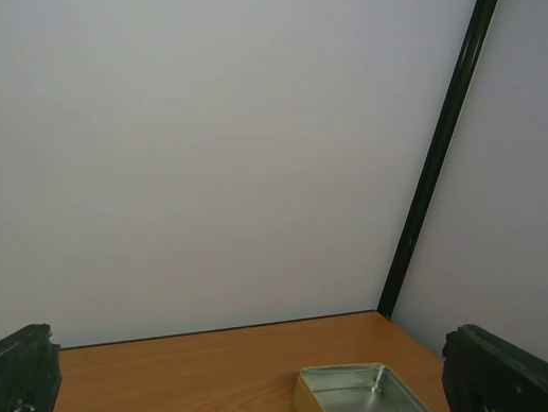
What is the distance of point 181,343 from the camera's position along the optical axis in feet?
2.502

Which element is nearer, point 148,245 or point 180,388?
point 180,388

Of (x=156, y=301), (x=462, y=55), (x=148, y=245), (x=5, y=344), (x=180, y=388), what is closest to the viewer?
(x=5, y=344)

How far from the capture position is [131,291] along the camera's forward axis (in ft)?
2.441

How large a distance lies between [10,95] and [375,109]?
2.198 feet

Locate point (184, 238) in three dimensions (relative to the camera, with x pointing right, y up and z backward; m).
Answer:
(-0.165, -0.060, -0.761)

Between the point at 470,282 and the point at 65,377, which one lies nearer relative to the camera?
the point at 65,377

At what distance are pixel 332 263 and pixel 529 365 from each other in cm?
92.3

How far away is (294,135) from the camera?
802mm

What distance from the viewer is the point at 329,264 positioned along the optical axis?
98.1cm

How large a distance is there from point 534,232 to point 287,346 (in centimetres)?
54.0

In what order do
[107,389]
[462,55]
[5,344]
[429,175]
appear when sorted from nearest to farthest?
[5,344] < [107,389] < [462,55] < [429,175]

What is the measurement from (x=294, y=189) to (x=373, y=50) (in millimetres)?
312

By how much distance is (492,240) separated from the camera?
91.9cm

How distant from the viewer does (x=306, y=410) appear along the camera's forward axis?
0.643 metres

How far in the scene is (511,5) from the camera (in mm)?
884

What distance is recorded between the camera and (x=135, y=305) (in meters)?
0.758

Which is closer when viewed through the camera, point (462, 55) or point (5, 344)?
point (5, 344)

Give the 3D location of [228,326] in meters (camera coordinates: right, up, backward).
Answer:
(-0.099, -0.259, -0.892)

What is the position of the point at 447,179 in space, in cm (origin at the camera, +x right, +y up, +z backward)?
(41.2, 6.2, -101.1)

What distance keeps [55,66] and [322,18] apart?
45.3 centimetres

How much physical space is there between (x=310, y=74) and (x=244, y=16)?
16.8cm

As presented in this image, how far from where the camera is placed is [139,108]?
0.634 meters
